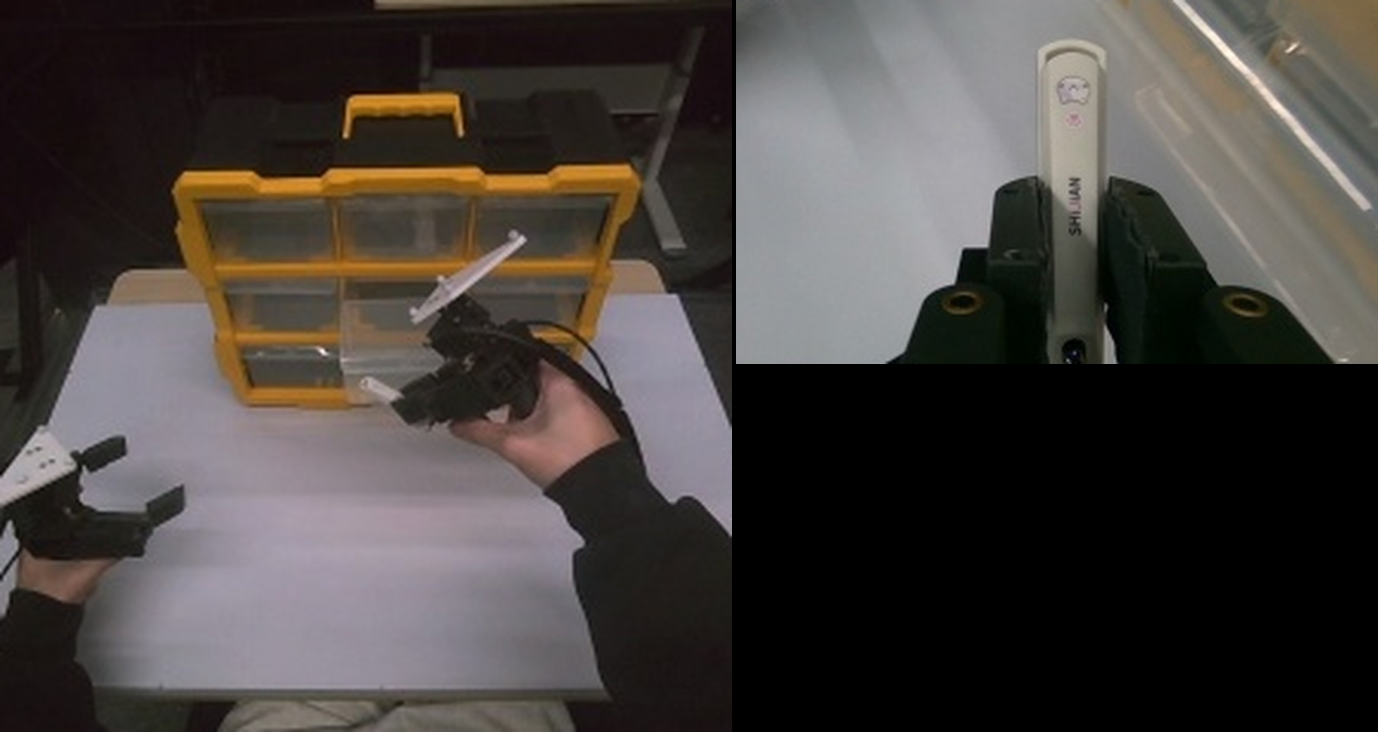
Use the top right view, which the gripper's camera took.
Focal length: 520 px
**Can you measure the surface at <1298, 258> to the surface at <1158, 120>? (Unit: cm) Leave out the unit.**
11

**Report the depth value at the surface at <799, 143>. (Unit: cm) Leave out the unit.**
33

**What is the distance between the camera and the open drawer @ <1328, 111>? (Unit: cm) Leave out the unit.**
24

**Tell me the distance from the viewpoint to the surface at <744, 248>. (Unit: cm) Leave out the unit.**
30

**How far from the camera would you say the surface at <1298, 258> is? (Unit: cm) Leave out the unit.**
29

